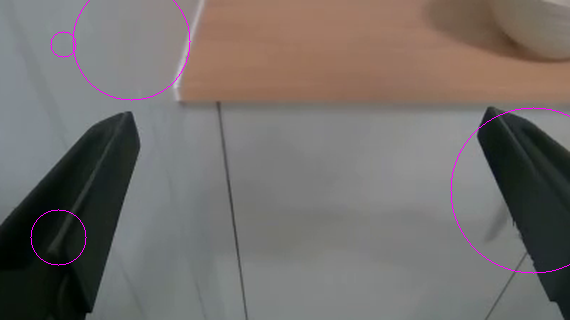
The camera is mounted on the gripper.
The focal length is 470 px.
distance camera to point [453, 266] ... 65.3 centimeters
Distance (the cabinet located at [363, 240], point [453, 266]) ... 14.3 centimeters
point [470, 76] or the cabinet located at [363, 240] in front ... Point [470, 76]
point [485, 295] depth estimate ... 70.6 centimeters
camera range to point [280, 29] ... 49.6 centimeters
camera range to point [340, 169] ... 51.6 centimeters
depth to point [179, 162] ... 46.7 centimeters
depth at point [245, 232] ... 60.9 centimeters
